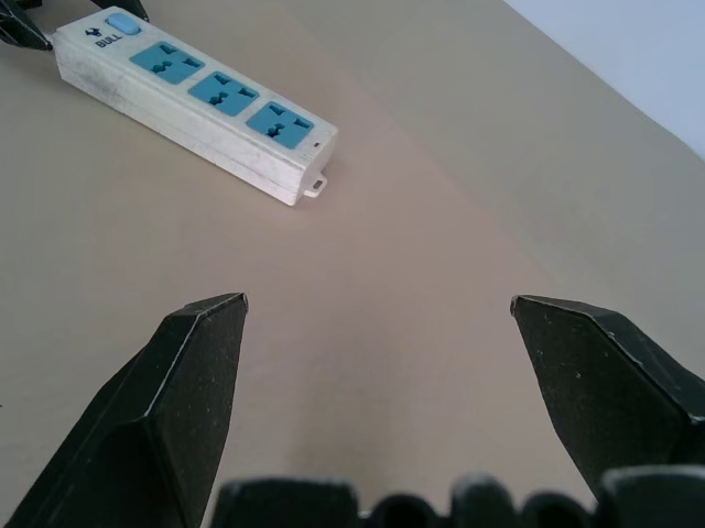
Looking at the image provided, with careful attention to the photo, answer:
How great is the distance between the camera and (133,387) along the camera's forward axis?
62 millimetres

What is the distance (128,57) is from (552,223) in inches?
13.51

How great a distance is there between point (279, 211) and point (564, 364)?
0.753 feet

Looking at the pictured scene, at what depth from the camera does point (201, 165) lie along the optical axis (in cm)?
28.4

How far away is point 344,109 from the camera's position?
359mm

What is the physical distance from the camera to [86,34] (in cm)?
24.9

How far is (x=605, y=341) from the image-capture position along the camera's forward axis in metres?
0.070

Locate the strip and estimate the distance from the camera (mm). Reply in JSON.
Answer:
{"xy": [193, 92], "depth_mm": 254}

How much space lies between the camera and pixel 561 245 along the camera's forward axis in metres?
0.367

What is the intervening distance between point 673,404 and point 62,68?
0.327m

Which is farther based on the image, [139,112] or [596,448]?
[139,112]

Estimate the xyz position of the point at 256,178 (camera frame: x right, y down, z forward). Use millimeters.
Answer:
(-57, -54, 275)

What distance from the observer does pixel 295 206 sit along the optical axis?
0.963 feet

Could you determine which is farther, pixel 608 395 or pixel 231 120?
pixel 231 120

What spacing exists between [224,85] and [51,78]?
0.379ft

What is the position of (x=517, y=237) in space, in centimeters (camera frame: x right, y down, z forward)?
(14.0, -2.1, 35.5)

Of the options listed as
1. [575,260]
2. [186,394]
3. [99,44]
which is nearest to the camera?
[186,394]

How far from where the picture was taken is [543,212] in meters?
0.382
